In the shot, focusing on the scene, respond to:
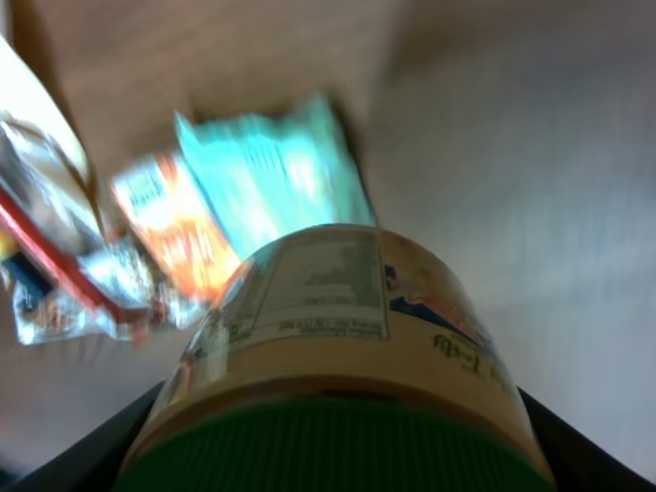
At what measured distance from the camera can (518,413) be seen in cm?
6.9

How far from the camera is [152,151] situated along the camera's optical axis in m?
0.229

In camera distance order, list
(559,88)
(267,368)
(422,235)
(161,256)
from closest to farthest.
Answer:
1. (267,368)
2. (559,88)
3. (422,235)
4. (161,256)

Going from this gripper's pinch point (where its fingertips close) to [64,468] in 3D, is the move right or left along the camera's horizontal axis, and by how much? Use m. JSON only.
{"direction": "left", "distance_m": 0.039}

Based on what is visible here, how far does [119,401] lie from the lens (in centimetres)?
43.5

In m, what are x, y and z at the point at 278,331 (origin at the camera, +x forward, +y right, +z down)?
(0.070, -0.008, 0.013)

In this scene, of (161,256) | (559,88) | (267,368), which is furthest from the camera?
(161,256)

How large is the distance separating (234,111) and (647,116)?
160mm

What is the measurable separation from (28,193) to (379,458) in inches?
9.97

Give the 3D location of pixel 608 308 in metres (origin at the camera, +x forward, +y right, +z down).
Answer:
(0.193, 0.126, 0.028)

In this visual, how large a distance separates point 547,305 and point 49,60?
265 millimetres

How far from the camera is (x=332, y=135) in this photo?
0.556 feet

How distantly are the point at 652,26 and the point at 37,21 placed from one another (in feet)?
0.809

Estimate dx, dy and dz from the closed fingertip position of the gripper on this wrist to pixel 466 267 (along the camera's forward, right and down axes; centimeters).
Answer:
(11.1, 6.2, -2.4)

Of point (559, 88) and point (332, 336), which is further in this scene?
point (559, 88)

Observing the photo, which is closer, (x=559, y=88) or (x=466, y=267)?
(x=559, y=88)

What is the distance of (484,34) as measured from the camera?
148 millimetres

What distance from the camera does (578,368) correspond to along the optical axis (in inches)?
8.61

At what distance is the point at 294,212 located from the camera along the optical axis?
187mm

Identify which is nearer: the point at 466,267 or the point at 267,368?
the point at 267,368

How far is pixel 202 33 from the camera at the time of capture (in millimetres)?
182

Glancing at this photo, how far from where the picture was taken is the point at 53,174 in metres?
0.238

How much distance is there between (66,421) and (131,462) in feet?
1.858

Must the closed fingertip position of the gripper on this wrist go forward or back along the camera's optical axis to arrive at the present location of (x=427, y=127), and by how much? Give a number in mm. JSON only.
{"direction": "forward", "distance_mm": 78}

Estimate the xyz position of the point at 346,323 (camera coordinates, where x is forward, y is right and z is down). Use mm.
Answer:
(71, 3, 12)

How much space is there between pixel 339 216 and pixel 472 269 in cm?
7.1

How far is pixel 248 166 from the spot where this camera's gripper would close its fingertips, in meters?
0.111
